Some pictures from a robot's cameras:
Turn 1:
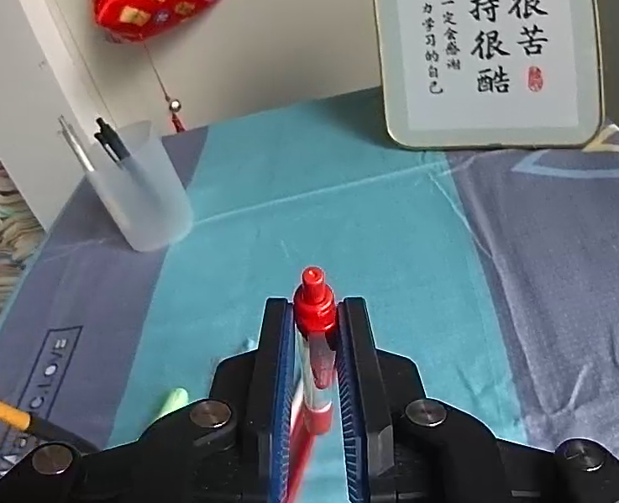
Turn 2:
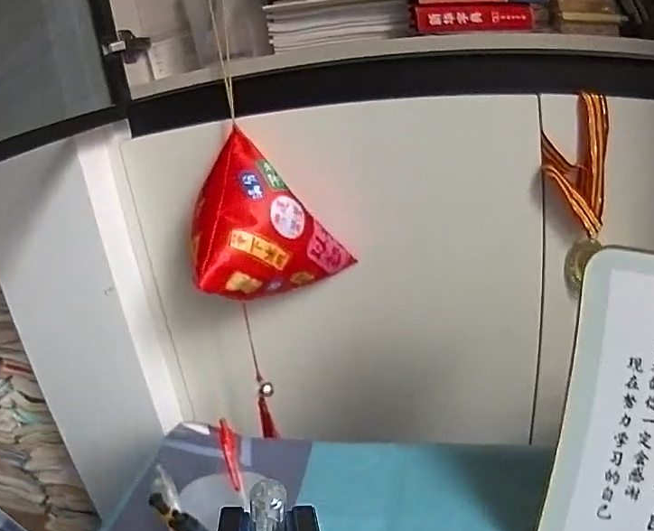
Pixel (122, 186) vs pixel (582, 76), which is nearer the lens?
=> pixel (582, 76)
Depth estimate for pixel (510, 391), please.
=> 699 mm
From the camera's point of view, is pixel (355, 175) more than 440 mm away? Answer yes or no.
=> yes
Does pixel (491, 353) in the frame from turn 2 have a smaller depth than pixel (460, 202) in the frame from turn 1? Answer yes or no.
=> no
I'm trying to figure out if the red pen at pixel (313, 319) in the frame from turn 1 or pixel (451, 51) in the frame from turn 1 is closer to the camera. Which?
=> the red pen at pixel (313, 319) in the frame from turn 1
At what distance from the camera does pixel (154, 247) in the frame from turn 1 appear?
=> 448 mm
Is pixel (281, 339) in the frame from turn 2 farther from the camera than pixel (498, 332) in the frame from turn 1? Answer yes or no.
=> yes
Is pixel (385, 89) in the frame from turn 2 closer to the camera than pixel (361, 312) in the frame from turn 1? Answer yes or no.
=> no
